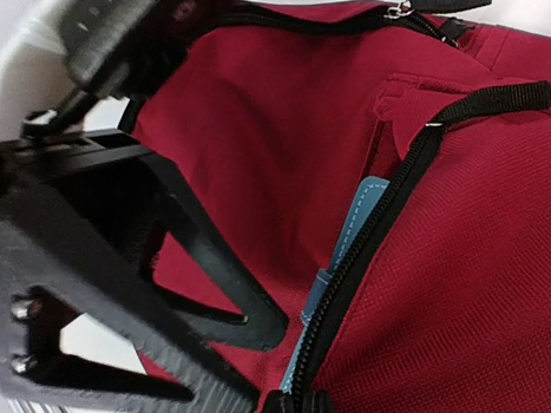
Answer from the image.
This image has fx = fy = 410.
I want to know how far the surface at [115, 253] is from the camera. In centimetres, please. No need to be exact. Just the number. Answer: 10
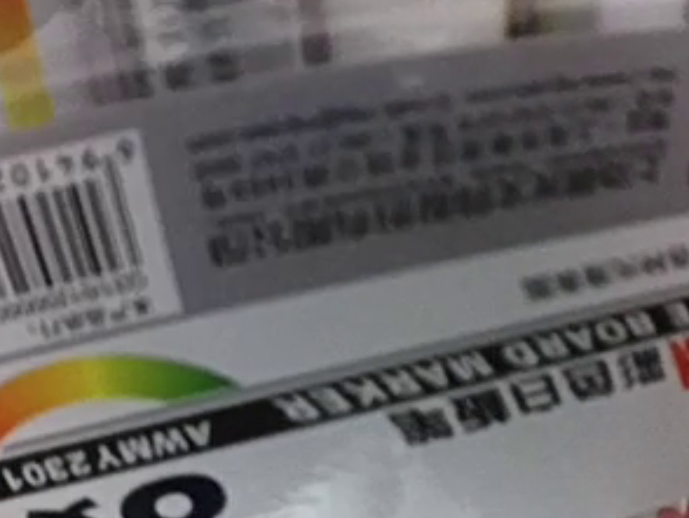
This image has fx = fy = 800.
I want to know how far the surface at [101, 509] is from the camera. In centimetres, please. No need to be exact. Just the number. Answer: 5
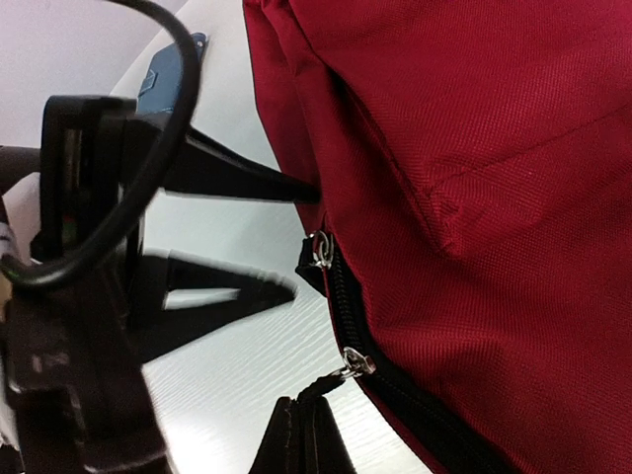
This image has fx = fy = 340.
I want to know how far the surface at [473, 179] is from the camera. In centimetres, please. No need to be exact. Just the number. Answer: 10
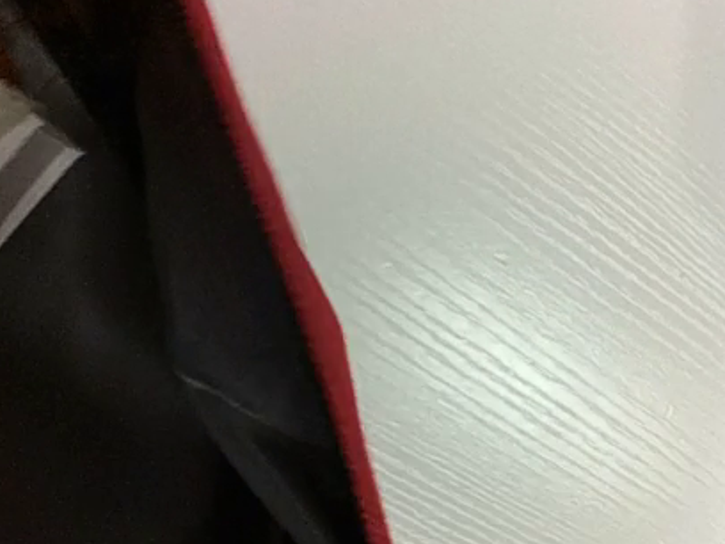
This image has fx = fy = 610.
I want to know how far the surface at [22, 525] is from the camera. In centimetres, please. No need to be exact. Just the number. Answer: 15
